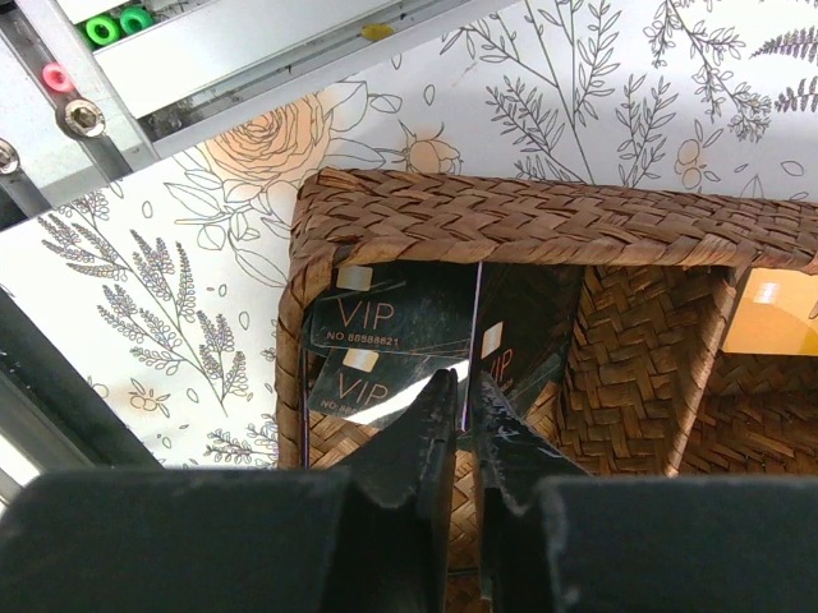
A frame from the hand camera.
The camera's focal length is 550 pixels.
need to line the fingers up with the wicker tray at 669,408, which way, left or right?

right

